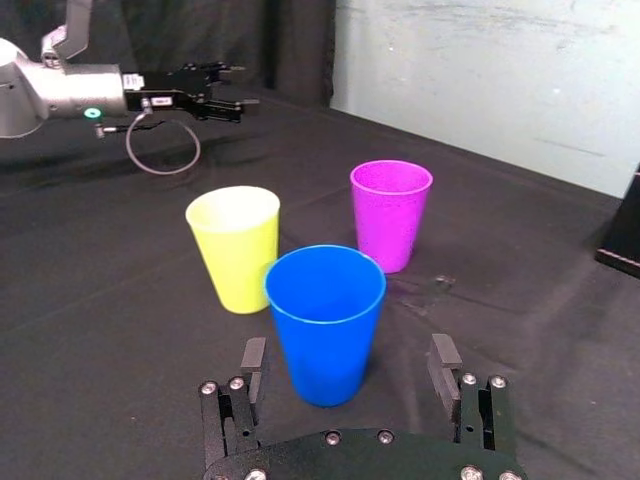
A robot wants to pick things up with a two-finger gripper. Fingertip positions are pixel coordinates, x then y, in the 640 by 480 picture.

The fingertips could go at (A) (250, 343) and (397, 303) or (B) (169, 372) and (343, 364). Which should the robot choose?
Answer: A

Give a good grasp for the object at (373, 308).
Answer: [[249, 320], [401, 318]]

